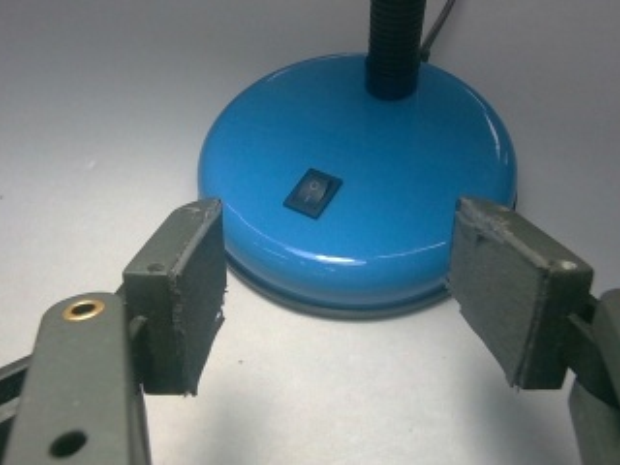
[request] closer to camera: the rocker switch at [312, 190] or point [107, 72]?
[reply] the rocker switch at [312, 190]
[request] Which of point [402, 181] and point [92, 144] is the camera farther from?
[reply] point [92, 144]
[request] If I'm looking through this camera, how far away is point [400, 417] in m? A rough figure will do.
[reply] 0.14 m
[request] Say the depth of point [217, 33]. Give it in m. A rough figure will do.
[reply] 0.28 m
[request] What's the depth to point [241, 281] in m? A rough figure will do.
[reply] 0.17 m
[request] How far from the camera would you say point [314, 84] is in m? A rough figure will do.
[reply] 0.20 m
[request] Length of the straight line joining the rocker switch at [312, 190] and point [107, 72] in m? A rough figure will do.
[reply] 0.18 m
